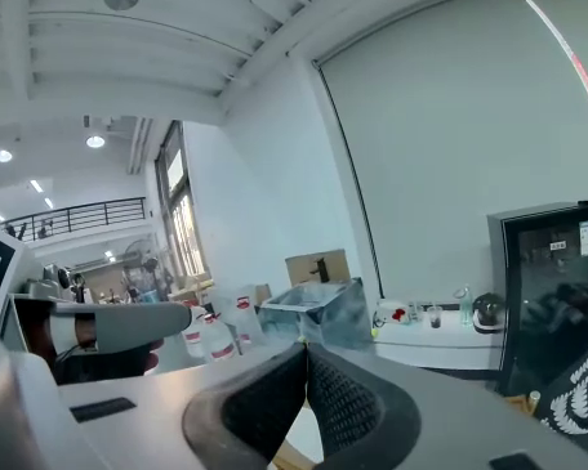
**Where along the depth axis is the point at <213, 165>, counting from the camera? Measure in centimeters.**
234.7 centimeters

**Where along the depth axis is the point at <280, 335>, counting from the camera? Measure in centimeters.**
103.4 centimeters

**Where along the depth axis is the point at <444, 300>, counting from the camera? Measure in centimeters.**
104.1 centimeters

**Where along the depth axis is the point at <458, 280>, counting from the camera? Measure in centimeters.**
97.1 centimeters

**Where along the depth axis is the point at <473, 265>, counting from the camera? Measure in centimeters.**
90.1 centimeters

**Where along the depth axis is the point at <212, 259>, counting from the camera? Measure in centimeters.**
272.6 centimeters

